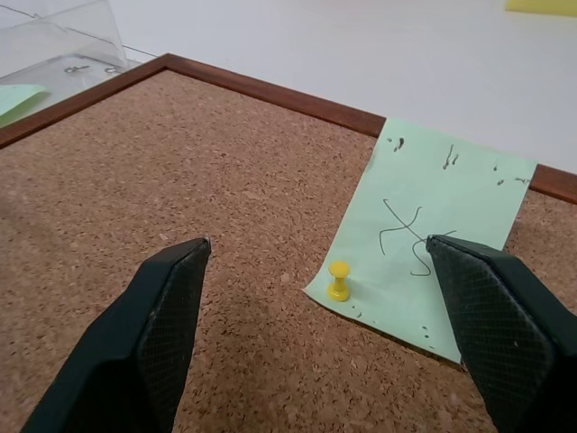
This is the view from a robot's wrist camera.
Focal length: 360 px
From where the camera sits, does the surface at 286,290 lie nearer than the corkboard located at 181,181? Answer yes or no. yes
From where the camera sits, does the green note located at 442,194 lie nearer than the surface at 266,408? Answer yes or no. no
From where the camera sits, does the surface at 213,244 lie nearer than the surface at 130,302? Answer yes or no. no
From where the camera sits, does the surface at 370,121 lie nearer than the surface at 35,77? Answer yes or no. yes
please estimate depth for the surface at 245,193 roughly 15.5 centimetres
Please determine how far apart the corkboard located at 181,181 and the green note located at 442,194 are. roughly 11.0 centimetres
Measure the straight-line distance from the surface at 370,121 to the surface at 286,290. roughly 11.4 centimetres
distance the surface at 245,193 and the surface at 266,408 roughly 8.8 centimetres
